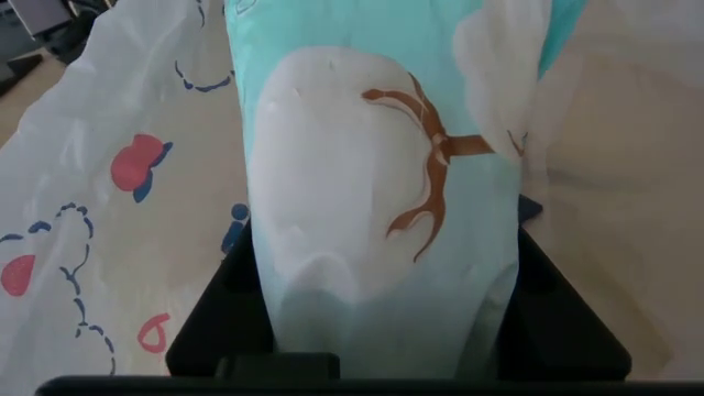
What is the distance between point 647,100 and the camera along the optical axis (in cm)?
28.2

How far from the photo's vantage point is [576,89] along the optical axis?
0.311 m

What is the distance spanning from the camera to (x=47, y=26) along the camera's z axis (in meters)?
0.933

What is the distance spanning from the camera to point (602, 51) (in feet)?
1.121

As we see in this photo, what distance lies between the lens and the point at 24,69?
1.996 ft

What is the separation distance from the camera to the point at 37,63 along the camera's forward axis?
63.6 cm

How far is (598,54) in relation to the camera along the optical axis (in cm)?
33.9

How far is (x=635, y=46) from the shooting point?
1.096 feet

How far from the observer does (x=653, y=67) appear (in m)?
0.309
